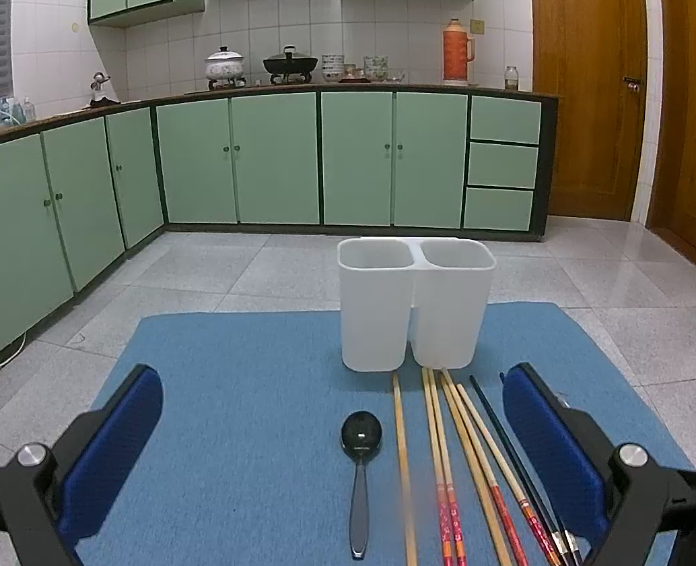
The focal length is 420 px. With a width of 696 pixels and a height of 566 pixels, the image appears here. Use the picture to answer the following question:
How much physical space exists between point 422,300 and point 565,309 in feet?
4.439

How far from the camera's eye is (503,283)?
1689mm

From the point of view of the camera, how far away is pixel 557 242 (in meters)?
2.121

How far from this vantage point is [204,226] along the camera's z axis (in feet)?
7.462

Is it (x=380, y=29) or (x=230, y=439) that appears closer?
(x=230, y=439)

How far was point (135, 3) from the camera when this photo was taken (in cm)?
176.4

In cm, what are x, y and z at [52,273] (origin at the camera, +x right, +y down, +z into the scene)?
(-116.6, -1.7, 133.6)

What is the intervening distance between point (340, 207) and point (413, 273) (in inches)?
71.60

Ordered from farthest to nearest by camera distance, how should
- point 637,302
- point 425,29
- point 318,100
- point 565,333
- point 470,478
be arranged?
point 425,29 → point 318,100 → point 637,302 → point 565,333 → point 470,478

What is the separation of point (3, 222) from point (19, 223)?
75 millimetres

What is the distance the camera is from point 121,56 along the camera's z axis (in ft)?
7.377

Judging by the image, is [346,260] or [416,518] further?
[346,260]

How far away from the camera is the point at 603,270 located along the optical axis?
1.781 m

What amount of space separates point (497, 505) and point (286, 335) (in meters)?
0.307

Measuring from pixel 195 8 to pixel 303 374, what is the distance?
2.632 meters

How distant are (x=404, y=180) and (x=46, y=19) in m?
2.230

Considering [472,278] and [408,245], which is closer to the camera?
[472,278]

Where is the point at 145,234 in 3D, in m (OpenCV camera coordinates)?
(-1.104, -0.251, 2.052)

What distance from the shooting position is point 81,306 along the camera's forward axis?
4.926ft

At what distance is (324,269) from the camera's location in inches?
71.93

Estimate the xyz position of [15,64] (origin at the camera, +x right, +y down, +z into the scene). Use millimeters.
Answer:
(-1688, -1080, 1363)

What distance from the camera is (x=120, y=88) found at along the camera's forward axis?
7.617 feet

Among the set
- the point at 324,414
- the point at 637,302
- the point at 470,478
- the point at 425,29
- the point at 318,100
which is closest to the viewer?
the point at 470,478
